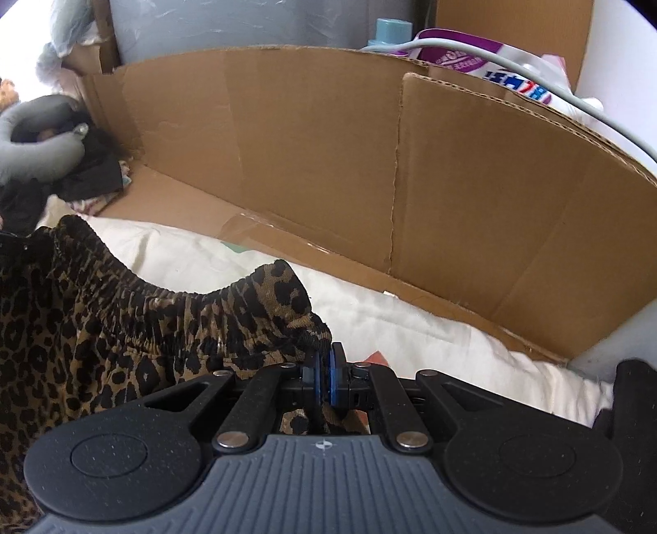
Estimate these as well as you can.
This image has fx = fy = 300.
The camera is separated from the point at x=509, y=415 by 2.3 inches.
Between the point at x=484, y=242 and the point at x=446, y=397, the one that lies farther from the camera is the point at x=484, y=242.
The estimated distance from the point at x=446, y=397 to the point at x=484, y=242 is 6.9 inches.
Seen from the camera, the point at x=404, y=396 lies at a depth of 2.9 inches.
